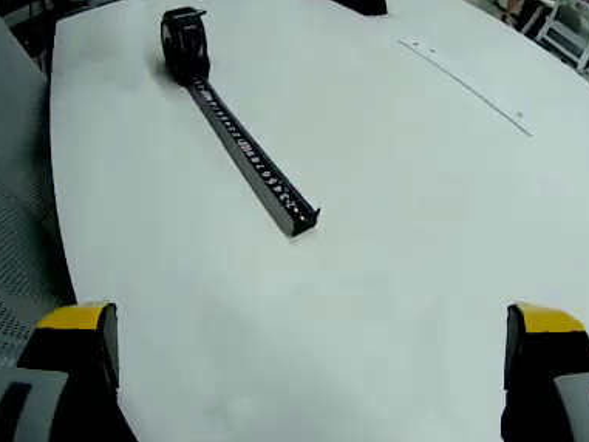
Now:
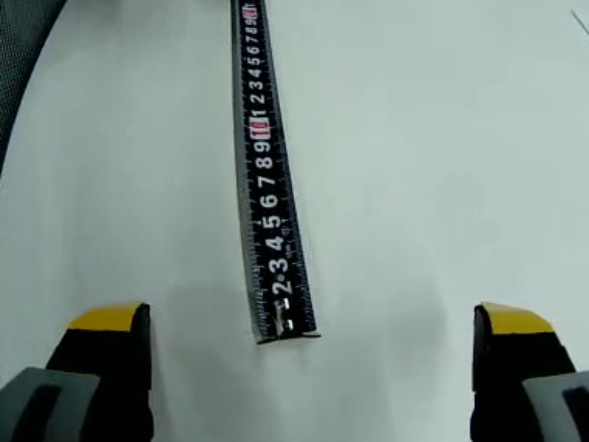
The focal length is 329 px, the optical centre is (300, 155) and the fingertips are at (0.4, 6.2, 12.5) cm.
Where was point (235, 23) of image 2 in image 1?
[203, 107]
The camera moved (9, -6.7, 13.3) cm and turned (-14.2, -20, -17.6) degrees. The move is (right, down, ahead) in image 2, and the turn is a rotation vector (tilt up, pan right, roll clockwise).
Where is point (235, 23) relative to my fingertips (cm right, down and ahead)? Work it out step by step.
In image 1: (203, 107)
Lens distortion: small
Without the rotation = (203, 107) rotated by (14.2, 20, 17.6) degrees = (349, 11)
Disparity in x = 349 - 235 = 114 px
Pixels from centre = 349 - 300 = 49 px
Depth = (focal length * move right - pixels from centre * move ahead) / disparity = (329 * 9 - 49 * 13.3) / 114 = (2961 - 651.7) / 114 = 2309.3 / 114 = 20.3 cm
Right of the camera: about -4.3 cm
Down from the camera: about -8.8 cm
Offset = (right, down, depth) - fingertips = (-4.3, -8.8, 20.3) - (0.4, 6.2, 12.5) = (-4.7, -15.0, 7.8) cm
Between the fingers? no
